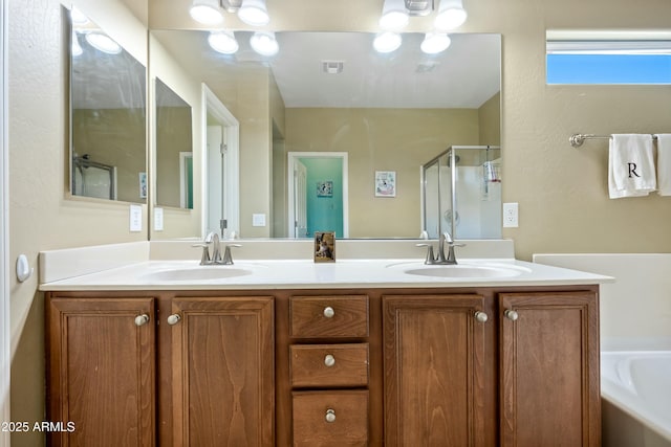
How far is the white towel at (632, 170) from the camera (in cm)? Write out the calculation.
Edges: (632, 133), (632, 197)
Actual size ≈ 32.2 cm
Size in the image = 197 - 133 = 64 px
Focal length ≈ 310 px
Distance from the camera = focal length × actual size / size in the image = 310 × 32.2 / 64 = 156.0 cm
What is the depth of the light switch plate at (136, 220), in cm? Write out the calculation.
Edges: (135, 204), (135, 232)
Actual size ≈ 13.5 cm
Size in the image = 232 - 204 = 28 px
Distance from the camera = focal length × actual size / size in the image = 310 × 13.5 / 28 = 149.5 cm
